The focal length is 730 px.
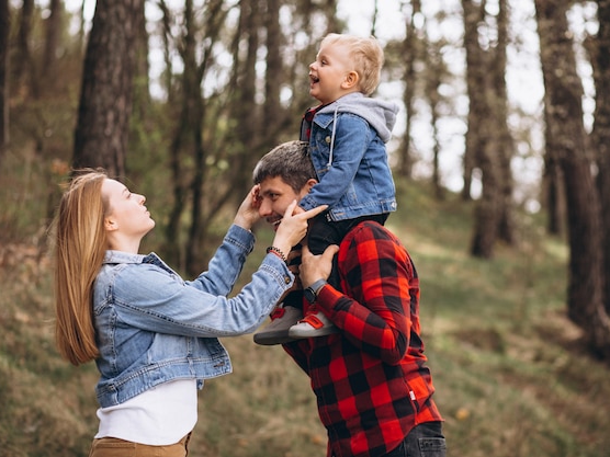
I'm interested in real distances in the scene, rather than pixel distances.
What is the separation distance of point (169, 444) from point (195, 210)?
628cm

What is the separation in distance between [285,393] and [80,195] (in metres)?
5.05

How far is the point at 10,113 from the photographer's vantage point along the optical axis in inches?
477

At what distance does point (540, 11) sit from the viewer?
10.7 meters

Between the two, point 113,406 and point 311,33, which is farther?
point 311,33

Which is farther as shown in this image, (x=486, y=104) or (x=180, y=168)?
(x=486, y=104)

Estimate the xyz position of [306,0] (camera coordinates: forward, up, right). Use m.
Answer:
(9.66, 3.02, 0.02)

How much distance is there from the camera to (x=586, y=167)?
497 inches

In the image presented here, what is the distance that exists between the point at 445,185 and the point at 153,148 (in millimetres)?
24080

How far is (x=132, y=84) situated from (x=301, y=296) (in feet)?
13.2

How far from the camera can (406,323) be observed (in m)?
2.59

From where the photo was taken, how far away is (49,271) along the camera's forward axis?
24.5ft

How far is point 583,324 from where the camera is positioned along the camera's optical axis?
1265cm

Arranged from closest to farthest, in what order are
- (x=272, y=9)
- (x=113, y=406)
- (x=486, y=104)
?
(x=113, y=406)
(x=272, y=9)
(x=486, y=104)

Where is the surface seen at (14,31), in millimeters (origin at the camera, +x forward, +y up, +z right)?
(9904, 2695, -3960)

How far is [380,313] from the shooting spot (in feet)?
8.54

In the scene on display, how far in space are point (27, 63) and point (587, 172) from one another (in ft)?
33.3

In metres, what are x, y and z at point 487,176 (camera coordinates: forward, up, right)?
(17.28, 1.22, 4.32)

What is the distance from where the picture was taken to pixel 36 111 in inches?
424

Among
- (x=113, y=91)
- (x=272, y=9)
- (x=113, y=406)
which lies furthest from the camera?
(x=272, y=9)

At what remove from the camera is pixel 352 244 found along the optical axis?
2.75 meters

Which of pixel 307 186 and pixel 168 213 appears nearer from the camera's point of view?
pixel 307 186

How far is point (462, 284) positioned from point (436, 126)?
1048cm
